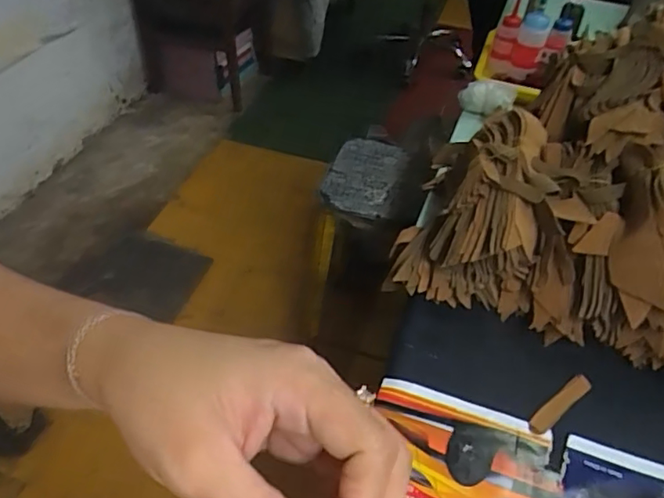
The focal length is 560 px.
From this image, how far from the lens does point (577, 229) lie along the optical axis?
0.64 meters

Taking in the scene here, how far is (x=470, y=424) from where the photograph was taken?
23.84 inches

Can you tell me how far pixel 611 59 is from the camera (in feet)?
2.46

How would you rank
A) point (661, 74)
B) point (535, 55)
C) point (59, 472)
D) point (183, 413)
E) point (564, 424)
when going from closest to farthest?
point (183, 413)
point (564, 424)
point (661, 74)
point (535, 55)
point (59, 472)

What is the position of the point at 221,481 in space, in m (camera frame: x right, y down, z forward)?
(-0.035, 0.074, 0.181)

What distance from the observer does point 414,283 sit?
0.73 metres

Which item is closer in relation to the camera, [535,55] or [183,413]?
[183,413]

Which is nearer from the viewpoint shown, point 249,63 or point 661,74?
point 661,74

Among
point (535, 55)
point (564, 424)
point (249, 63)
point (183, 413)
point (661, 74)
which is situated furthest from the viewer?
point (249, 63)

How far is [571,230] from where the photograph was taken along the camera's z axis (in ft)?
2.10

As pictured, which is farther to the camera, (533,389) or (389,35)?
(389,35)

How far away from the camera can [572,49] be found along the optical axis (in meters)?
0.82

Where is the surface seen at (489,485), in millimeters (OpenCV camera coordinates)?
(156, 234, 559)

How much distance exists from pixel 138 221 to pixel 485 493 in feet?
5.39

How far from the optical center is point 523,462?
1.884 feet

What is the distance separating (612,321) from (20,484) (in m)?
1.30

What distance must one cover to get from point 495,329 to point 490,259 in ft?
0.32

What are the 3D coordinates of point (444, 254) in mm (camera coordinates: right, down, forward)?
(142, 7, 714)

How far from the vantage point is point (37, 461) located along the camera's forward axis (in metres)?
1.32

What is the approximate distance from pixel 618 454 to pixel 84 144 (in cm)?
197.9

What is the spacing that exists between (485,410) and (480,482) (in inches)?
3.10

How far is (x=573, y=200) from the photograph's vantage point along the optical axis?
2.185 ft

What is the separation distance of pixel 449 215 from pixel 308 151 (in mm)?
1820
